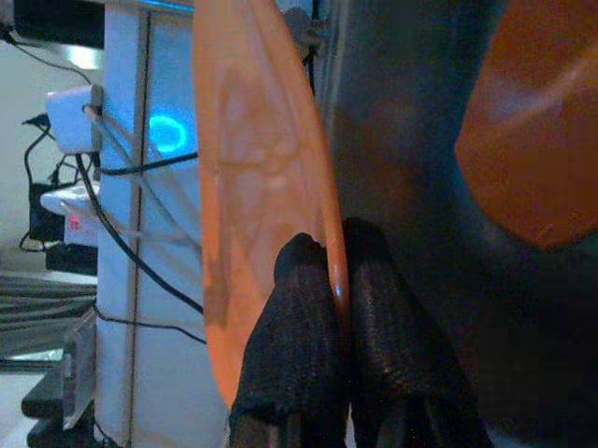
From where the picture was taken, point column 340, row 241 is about 7.7 centimetres away.
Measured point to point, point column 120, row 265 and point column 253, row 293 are 29.9 centimetres apart.
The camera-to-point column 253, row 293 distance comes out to 19.9 centimetres.
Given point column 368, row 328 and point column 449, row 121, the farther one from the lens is point column 449, row 121.
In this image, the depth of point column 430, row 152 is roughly 38.6 centimetres.
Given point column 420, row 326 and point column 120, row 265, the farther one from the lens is point column 120, row 265.
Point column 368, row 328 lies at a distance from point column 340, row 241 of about 1.9 centimetres.
